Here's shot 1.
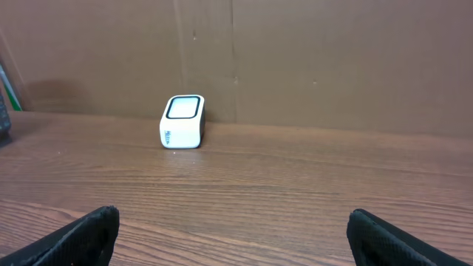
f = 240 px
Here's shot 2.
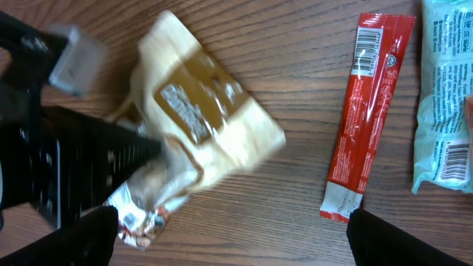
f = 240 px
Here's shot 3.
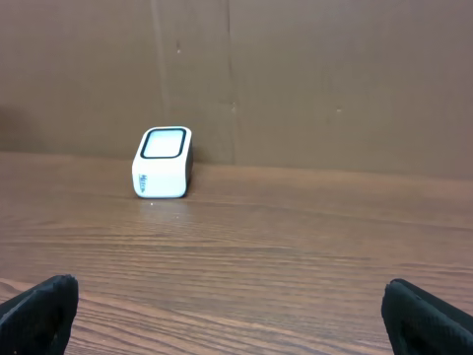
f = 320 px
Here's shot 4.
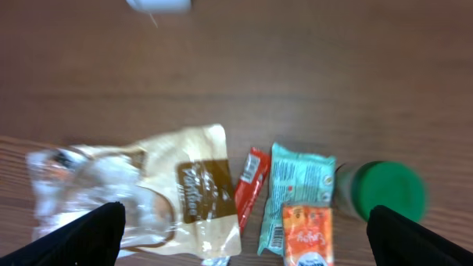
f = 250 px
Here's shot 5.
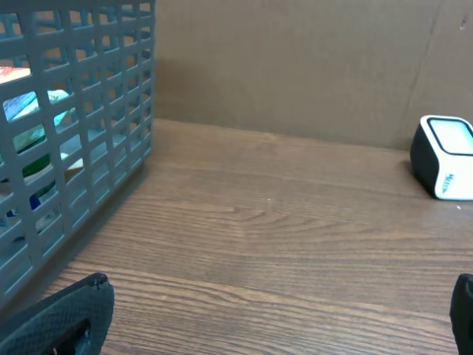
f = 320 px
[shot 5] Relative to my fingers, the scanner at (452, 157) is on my right.
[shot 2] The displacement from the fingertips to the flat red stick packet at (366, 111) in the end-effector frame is 93 millimetres to the right, 14 millimetres up and 90 millimetres forward.
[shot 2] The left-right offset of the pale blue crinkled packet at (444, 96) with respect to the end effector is 124 millimetres to the right.
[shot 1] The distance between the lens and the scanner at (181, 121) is 521 millimetres.
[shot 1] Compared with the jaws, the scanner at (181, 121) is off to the left.
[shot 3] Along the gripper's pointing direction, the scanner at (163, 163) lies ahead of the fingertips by 409 millimetres.
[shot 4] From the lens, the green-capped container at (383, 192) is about 242 millimetres away.
